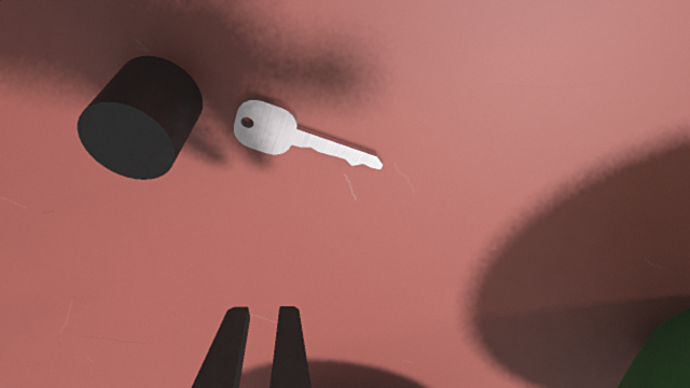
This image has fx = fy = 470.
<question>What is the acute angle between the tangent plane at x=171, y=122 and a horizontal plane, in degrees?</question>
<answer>90</answer>
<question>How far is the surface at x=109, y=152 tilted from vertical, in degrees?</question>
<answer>90</answer>
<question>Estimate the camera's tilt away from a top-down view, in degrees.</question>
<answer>43</answer>
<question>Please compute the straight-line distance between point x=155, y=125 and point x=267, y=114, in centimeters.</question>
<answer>3.3</answer>
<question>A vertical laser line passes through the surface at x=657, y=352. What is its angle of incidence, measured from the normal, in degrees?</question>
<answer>50</answer>
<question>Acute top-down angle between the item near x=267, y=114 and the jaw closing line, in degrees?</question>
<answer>20</answer>
